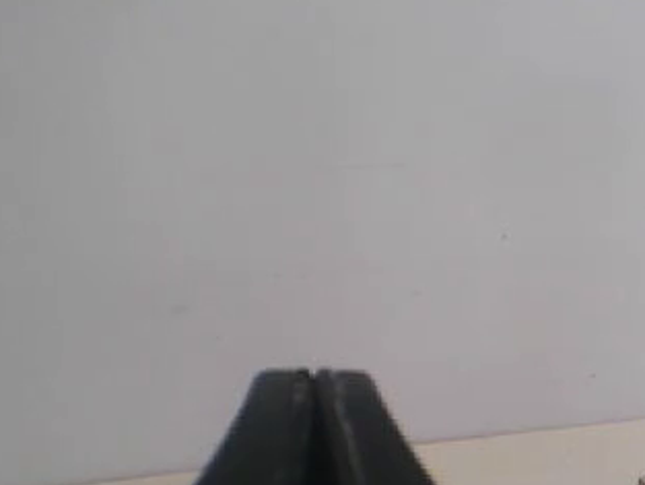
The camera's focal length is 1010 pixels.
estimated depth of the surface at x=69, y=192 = 638 mm
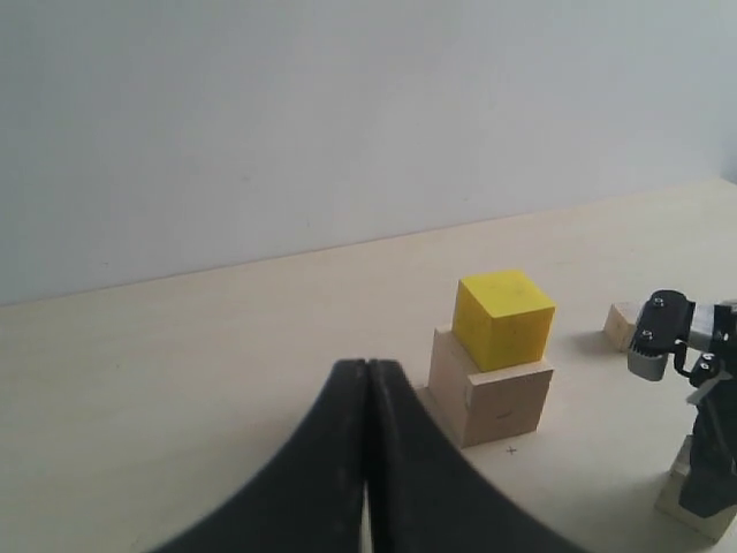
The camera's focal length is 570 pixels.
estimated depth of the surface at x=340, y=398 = 96 mm
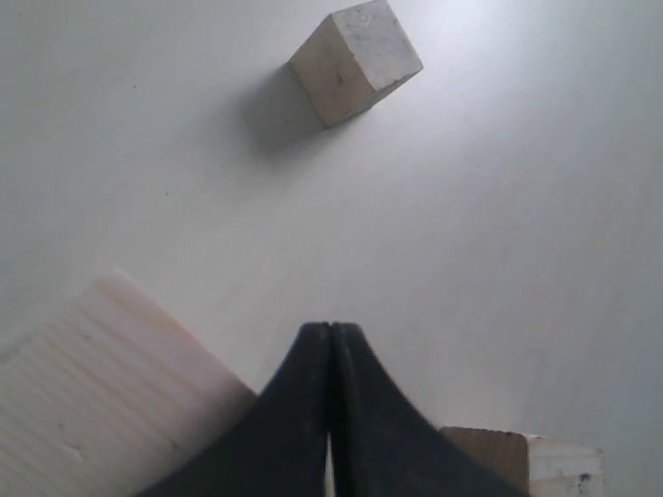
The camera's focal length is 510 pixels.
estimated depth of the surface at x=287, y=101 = 242 mm
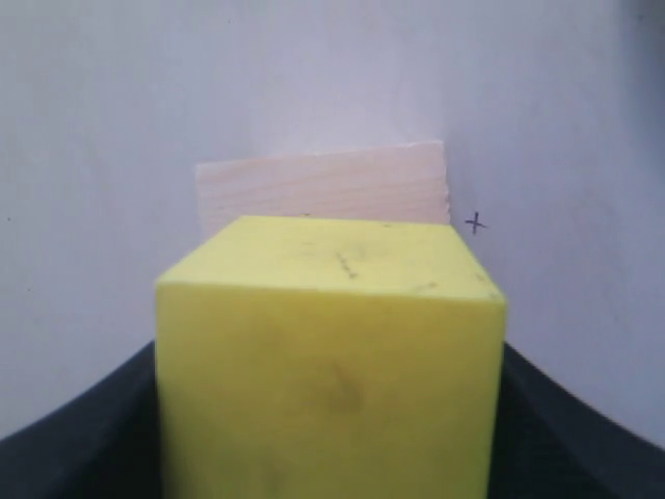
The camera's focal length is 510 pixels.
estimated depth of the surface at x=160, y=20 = 240 mm
